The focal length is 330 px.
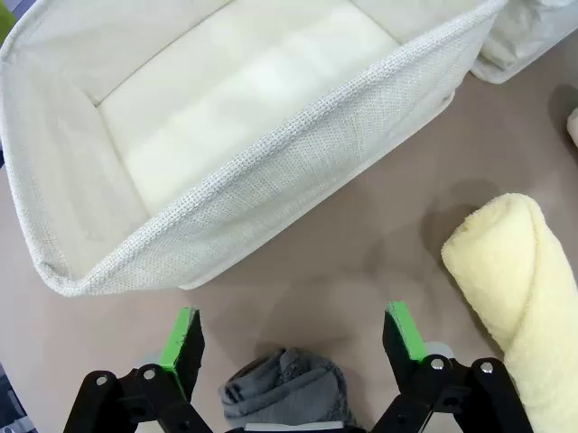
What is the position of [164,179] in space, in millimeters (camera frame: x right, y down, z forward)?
(-103, -36, 260)

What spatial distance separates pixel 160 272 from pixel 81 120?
18.2 centimetres

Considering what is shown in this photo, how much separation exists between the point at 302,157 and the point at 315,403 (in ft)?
0.452

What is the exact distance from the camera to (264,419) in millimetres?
164

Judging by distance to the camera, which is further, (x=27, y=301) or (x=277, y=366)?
(x=27, y=301)

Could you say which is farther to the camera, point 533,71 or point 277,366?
point 533,71

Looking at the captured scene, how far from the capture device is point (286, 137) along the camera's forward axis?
110 mm

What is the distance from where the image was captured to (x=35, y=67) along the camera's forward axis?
184 mm

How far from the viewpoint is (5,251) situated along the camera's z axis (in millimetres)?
287

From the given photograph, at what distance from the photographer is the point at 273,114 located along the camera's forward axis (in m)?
0.254

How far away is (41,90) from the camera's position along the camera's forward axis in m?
0.187

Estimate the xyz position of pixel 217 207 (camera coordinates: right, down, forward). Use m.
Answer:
(-0.027, -0.005, 0.125)

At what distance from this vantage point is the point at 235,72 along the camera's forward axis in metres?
0.263

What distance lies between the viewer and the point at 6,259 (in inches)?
11.23

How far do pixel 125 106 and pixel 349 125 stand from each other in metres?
0.242

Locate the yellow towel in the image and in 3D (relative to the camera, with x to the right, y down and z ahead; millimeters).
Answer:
(519, 280), at (135, 34, 154)

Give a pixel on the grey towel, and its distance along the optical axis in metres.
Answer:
(284, 392), 0.170 metres

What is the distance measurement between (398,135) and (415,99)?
0.068 m
